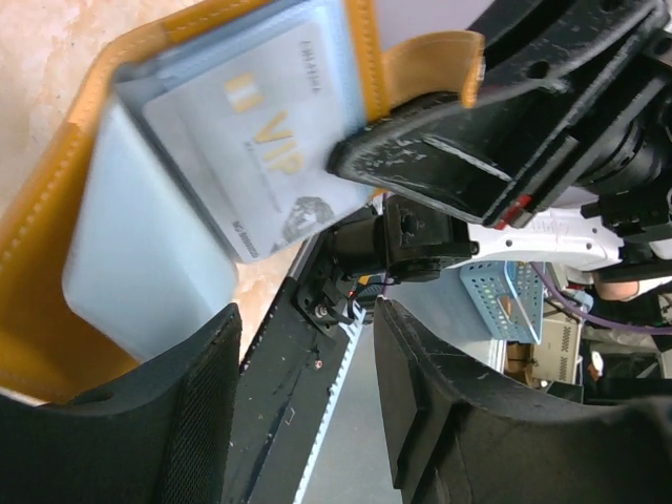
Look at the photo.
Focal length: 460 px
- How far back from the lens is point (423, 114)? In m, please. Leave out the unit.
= 0.161
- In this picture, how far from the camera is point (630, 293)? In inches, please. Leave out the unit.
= 20.0
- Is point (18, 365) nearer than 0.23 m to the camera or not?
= yes
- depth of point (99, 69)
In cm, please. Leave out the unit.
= 11.3
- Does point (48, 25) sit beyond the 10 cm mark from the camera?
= yes
